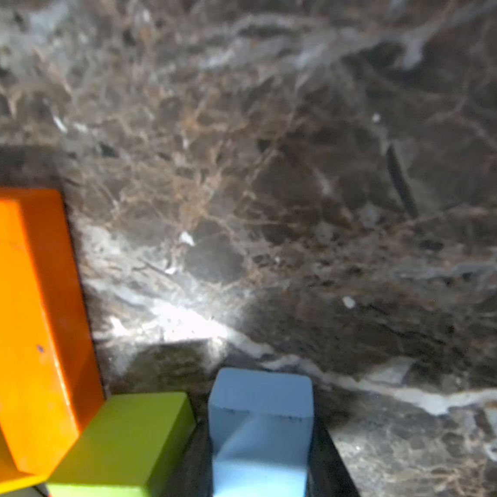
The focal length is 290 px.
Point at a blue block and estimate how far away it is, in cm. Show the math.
Pixel: (259, 403)
Edges: (212, 444), (309, 444)
Size in the image = 309 - 212 = 97 px
Real size: about 2.7 cm
Distance = focal length * real size / size in the image = 290 * 2.7 / 97 = 8.1 cm
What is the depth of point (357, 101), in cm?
6.2
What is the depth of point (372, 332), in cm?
8.0
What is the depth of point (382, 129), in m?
0.06
